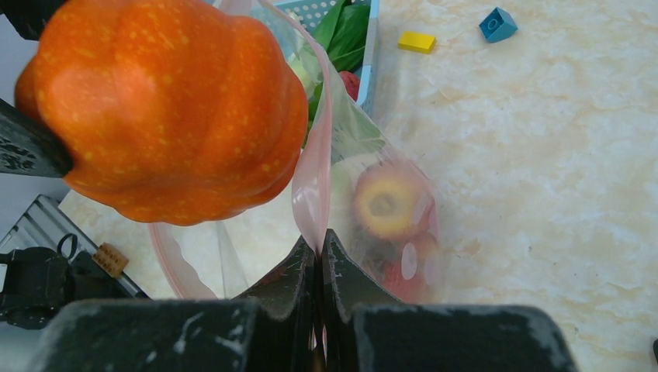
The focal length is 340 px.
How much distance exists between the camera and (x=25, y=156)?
0.249ft

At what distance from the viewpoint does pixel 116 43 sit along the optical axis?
7.4 centimetres

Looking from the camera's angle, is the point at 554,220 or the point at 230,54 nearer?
the point at 230,54

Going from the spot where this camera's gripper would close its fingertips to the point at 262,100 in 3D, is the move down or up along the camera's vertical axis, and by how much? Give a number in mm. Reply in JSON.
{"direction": "up", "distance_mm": 44}

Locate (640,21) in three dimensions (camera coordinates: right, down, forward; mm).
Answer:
(386, -208, 413)

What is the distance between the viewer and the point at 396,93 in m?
0.487

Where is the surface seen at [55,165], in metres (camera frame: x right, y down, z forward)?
(-0.065, -0.005, 0.079)

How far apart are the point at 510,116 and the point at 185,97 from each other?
0.435 metres

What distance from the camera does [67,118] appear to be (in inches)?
2.90

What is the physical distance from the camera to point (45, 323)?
1.376ft

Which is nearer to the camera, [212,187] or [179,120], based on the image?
[179,120]

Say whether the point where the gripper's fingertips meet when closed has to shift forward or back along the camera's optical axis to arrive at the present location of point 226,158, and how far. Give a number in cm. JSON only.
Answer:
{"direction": "back", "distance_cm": 5.9}

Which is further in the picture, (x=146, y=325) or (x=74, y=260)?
(x=74, y=260)

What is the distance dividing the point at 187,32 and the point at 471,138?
16.06 inches

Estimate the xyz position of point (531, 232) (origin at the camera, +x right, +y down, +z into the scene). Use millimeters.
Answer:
(221, 48, 363)

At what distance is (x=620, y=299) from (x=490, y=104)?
0.255 meters

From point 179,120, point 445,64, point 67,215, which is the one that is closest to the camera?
point 179,120

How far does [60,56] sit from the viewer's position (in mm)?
72

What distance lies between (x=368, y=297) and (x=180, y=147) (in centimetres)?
5.8

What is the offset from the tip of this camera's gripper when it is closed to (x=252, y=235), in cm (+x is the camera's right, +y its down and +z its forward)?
(-10.4, 4.7, 32.4)

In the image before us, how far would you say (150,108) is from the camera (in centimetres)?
7.5

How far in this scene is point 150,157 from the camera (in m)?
0.083

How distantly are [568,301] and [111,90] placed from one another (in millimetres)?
406

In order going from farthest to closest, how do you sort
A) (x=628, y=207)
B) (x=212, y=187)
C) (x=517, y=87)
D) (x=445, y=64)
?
(x=445, y=64) → (x=517, y=87) → (x=628, y=207) → (x=212, y=187)

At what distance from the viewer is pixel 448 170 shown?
0.419 meters

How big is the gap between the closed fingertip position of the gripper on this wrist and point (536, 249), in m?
0.309
